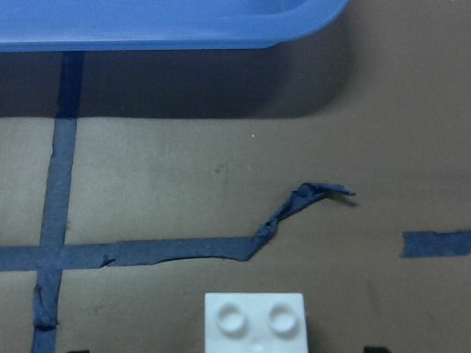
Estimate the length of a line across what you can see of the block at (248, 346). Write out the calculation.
True size ≈ 3.1 cm
Opposite edges: (205, 346), (307, 346)
Apparent size = 307 − 205 = 102 px
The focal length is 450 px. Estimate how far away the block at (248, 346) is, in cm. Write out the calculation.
Distance = focal length × true size ÷ apparent size = 450 × 3.1 ÷ 102 = 13.7 cm
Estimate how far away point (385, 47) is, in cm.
20.9
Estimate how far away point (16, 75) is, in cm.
21.2
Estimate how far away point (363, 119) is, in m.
0.19
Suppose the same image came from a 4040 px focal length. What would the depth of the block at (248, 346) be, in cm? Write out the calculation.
Distance = focal length × true size ÷ apparent size = 4040 × 3.1 ÷ 102 = 122.8 cm
